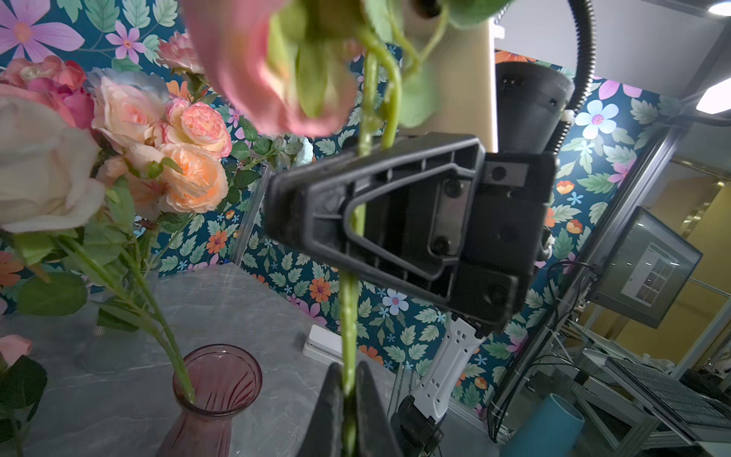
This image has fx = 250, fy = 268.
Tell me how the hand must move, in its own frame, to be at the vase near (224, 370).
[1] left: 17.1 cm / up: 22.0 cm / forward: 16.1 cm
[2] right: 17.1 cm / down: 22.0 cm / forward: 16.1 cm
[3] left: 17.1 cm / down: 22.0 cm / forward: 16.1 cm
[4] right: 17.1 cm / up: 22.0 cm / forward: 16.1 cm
[3] left: 17.1 cm / down: 22.0 cm / forward: 16.1 cm

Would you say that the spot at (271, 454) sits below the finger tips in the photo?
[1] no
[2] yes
[2] yes

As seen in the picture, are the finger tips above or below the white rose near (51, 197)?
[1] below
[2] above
[1] below

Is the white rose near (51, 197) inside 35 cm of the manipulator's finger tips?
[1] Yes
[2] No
[1] Yes

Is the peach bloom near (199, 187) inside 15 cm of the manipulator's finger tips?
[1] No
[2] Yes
[1] No

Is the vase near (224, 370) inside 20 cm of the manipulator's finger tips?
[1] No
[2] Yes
[1] No

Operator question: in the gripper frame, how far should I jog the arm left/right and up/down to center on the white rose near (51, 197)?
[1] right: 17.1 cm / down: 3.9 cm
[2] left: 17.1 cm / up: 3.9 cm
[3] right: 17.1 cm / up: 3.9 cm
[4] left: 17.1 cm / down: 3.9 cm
[2] left: 17.1 cm / up: 3.9 cm

